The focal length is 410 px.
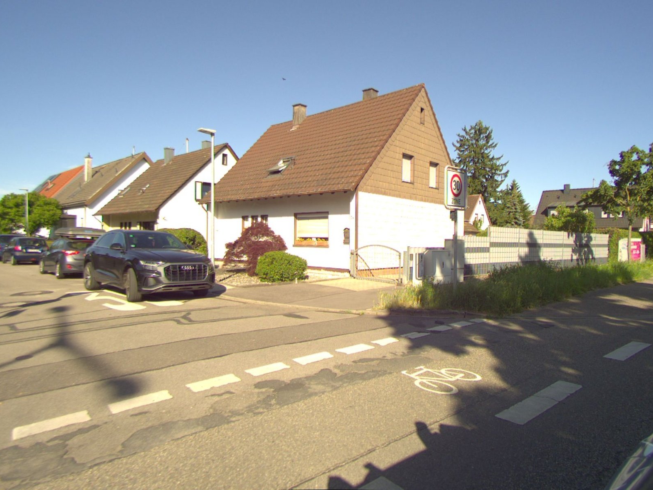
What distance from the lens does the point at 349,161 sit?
15511 millimetres

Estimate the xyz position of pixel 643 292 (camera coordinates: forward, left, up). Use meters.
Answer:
(11.45, -9.01, -1.30)

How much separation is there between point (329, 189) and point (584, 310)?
868cm

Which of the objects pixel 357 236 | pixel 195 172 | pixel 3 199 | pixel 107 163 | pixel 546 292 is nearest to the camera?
pixel 546 292

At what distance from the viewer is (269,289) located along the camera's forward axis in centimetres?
1144

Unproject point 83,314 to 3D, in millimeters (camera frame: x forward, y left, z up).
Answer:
(7938, 4725, -1304)

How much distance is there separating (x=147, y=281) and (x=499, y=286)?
7.97m

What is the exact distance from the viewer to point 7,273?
16.3m

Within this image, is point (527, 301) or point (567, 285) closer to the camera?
point (527, 301)

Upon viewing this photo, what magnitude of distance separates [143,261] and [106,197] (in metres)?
32.4

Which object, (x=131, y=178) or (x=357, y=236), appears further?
(x=131, y=178)

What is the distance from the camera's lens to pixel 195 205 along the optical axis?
26367 millimetres

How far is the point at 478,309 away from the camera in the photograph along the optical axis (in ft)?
28.5

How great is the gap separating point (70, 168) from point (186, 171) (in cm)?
4083

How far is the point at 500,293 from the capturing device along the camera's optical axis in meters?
8.79

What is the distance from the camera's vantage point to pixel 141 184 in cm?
3095

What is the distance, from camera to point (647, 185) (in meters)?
18.1

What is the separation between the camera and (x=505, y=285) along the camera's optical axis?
31.5 feet

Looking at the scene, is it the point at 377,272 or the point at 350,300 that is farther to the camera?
the point at 377,272

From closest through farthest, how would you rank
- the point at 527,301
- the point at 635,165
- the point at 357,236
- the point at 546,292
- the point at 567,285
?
1. the point at 527,301
2. the point at 546,292
3. the point at 567,285
4. the point at 357,236
5. the point at 635,165

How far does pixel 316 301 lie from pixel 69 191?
1756 inches

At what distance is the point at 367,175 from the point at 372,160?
57cm

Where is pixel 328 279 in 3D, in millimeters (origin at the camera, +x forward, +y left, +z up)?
(13654, -70, -1131)
